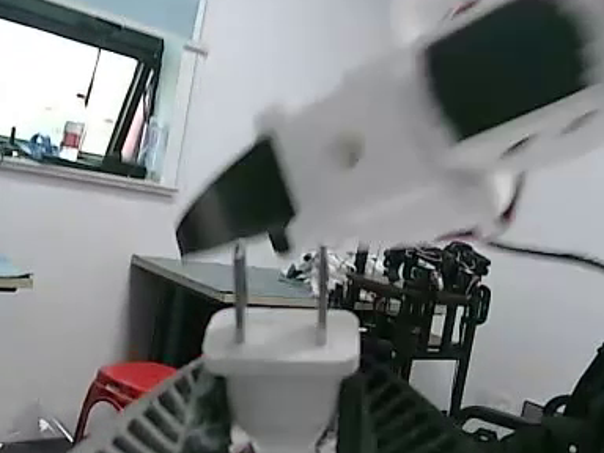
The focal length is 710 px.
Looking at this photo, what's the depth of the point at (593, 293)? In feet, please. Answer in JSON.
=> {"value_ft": 8.0}
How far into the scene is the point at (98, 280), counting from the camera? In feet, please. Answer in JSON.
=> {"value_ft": 7.3}
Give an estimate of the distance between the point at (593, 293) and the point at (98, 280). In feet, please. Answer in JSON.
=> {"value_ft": 5.3}
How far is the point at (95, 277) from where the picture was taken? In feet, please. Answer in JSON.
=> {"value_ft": 7.2}
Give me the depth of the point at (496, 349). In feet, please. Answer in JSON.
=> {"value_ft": 8.6}
